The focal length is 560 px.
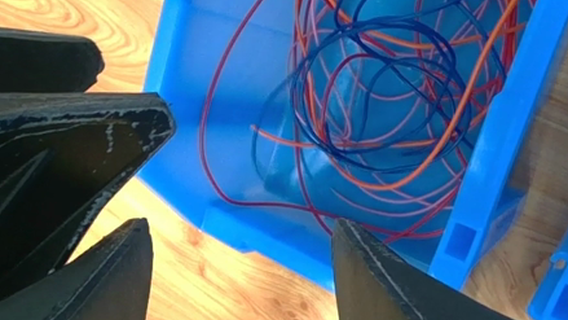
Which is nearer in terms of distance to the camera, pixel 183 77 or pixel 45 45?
pixel 45 45

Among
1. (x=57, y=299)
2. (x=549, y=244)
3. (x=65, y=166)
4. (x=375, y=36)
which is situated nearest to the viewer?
(x=57, y=299)

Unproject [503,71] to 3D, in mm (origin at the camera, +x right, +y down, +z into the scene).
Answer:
(99, -40, 259)

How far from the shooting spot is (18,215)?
119 millimetres

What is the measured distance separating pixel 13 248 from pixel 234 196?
7.74 inches

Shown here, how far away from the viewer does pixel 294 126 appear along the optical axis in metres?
0.33

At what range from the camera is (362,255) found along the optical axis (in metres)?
0.11

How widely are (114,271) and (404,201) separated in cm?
21.3

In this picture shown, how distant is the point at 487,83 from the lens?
0.27 meters

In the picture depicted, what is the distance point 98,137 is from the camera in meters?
0.13

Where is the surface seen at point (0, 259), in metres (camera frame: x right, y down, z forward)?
(-0.064, 0.022, 0.120)

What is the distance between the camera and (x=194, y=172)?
0.914ft

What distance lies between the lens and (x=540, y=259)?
27.2 cm

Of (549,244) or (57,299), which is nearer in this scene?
(57,299)

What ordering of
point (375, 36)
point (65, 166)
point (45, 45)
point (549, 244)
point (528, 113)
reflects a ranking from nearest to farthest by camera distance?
1. point (65, 166)
2. point (45, 45)
3. point (528, 113)
4. point (549, 244)
5. point (375, 36)

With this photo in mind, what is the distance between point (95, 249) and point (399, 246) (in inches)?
8.48

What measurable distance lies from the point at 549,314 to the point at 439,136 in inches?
5.21

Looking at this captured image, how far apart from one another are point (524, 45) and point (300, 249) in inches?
5.80

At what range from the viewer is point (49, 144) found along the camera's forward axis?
117 millimetres

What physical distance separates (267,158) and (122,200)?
140mm

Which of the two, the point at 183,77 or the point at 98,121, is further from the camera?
the point at 183,77

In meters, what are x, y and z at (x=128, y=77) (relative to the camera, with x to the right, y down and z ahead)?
(-0.114, -0.061, 0.401)

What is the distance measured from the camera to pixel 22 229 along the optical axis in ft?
0.40
